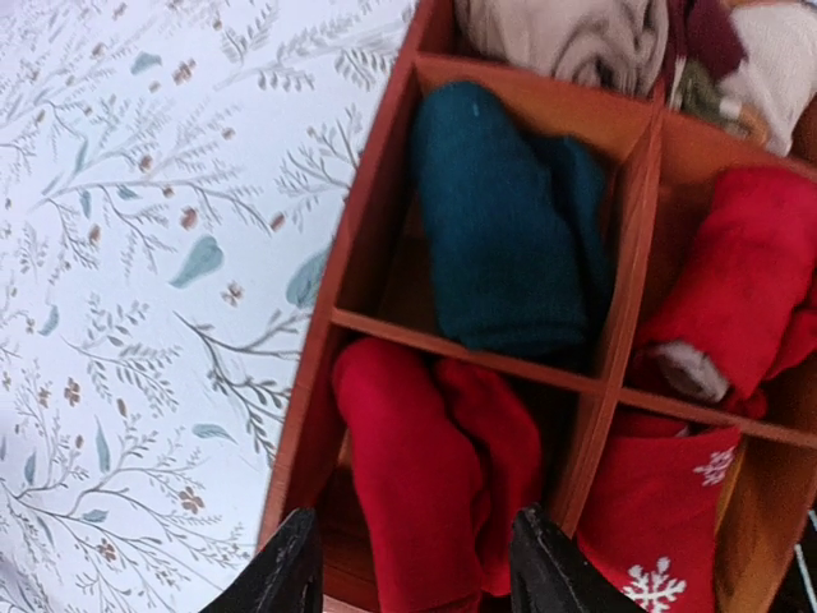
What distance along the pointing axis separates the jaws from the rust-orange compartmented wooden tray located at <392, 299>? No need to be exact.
approx. 8 centimetres
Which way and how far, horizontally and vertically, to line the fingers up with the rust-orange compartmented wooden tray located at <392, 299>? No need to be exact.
left by 1 centimetre, up by 2 centimetres
